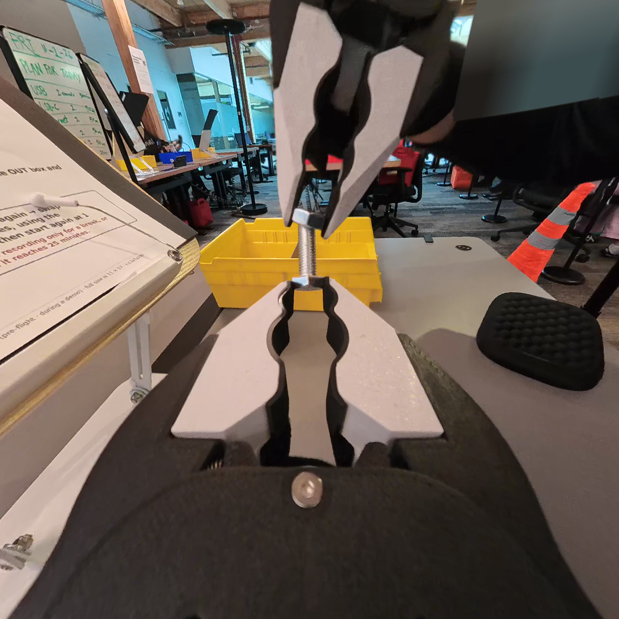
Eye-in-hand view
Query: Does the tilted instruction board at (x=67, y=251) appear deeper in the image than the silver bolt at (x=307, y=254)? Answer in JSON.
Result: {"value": true}
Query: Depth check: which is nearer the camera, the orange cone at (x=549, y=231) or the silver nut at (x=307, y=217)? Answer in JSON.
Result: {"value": "silver nut"}
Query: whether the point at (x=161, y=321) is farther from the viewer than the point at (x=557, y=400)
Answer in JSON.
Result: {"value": true}
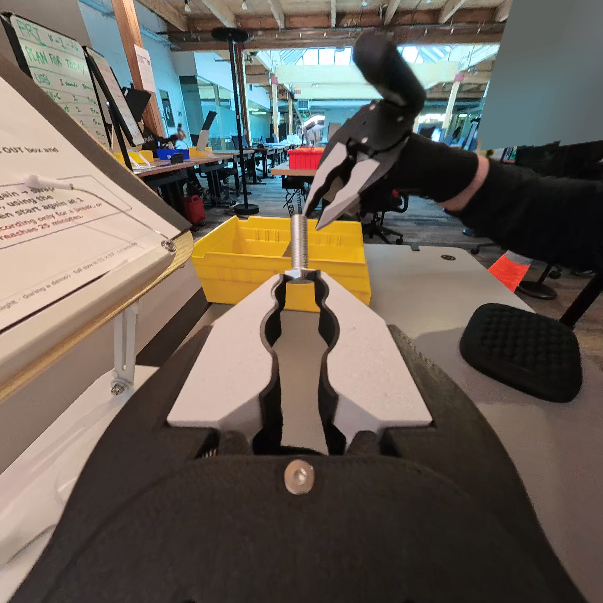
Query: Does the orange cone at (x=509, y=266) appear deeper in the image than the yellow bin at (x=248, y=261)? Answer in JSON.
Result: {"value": true}
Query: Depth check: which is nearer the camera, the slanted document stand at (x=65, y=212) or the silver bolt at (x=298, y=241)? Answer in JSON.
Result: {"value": "silver bolt"}
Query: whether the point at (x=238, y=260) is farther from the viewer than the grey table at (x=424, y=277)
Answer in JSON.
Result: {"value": false}
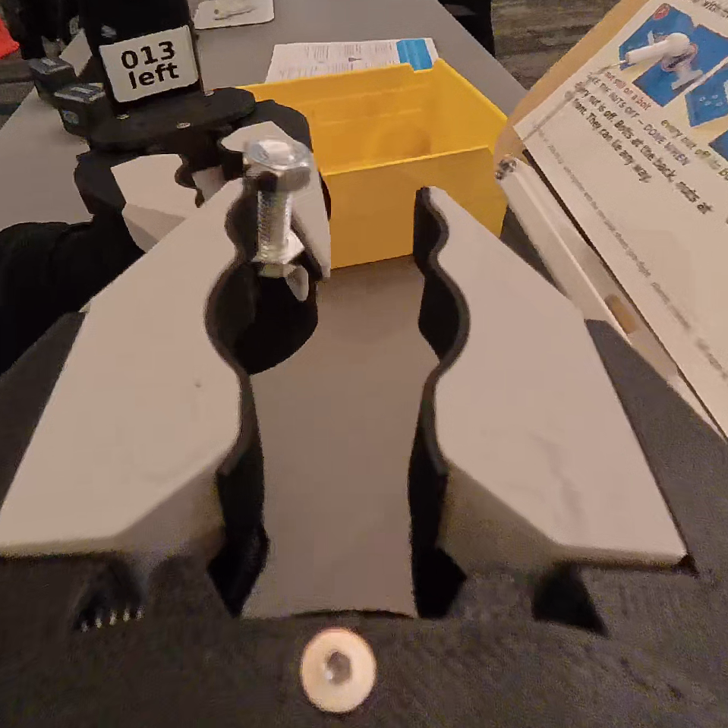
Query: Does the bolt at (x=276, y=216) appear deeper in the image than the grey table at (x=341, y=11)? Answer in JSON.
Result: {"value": false}
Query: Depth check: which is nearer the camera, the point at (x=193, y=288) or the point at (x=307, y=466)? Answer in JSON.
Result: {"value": "point at (x=193, y=288)"}
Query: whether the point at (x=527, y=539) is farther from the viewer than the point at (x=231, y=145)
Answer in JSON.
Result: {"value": false}
